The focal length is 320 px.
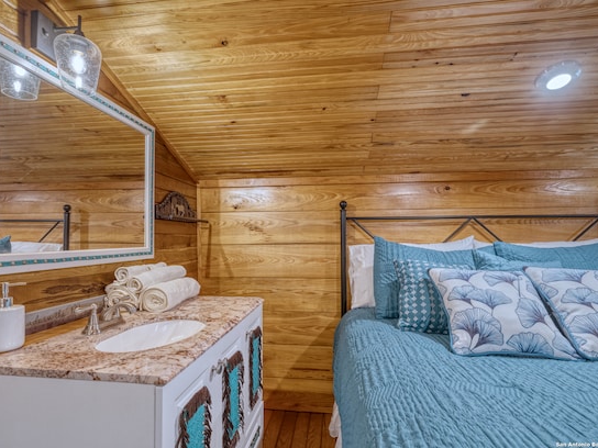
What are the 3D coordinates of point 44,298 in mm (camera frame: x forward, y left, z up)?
(1129, 912, -266)

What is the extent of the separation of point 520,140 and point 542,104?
27cm

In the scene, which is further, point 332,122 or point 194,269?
point 194,269

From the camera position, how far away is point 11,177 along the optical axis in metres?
1.01

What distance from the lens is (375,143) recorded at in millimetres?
1944

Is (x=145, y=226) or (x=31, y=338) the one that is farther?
(x=145, y=226)

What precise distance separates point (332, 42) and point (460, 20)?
506 millimetres

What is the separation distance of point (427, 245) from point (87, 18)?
2.01m

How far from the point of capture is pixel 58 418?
0.77 m

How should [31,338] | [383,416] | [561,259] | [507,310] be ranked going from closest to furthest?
1. [383,416]
2. [31,338]
3. [507,310]
4. [561,259]

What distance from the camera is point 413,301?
1.49 meters

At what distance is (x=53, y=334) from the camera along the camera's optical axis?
3.43 ft

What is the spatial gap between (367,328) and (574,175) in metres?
1.76

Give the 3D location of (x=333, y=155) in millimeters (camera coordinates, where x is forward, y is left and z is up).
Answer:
(2050, -221, 441)

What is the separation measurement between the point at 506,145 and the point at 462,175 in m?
0.29

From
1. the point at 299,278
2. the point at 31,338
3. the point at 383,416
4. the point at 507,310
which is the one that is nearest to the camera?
the point at 383,416

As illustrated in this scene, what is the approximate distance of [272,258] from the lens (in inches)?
88.3

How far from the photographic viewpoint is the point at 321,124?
1.82 metres

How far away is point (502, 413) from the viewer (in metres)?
0.79

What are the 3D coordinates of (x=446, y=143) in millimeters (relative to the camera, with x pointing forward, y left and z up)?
(1934, -890, 487)

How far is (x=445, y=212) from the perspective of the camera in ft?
7.02

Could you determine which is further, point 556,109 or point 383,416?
point 556,109

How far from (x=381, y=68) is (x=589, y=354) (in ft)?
4.60
